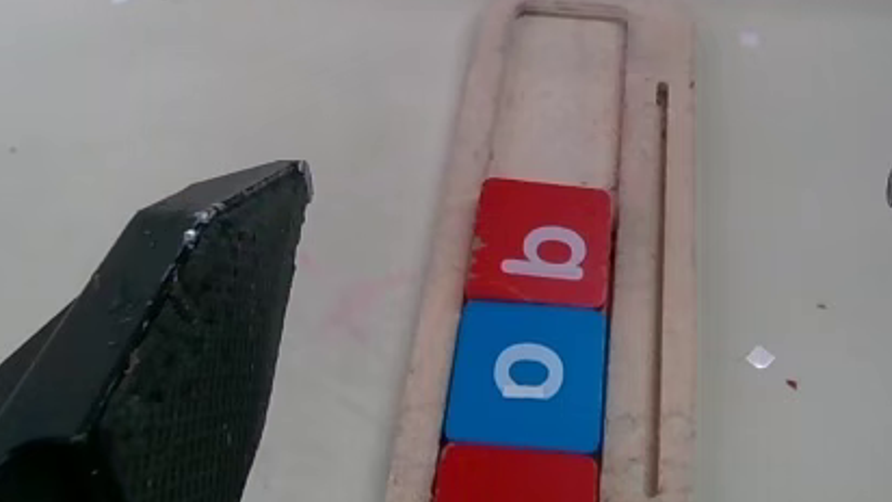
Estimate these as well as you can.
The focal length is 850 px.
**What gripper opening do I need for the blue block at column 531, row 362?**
It measures about 0.031m.

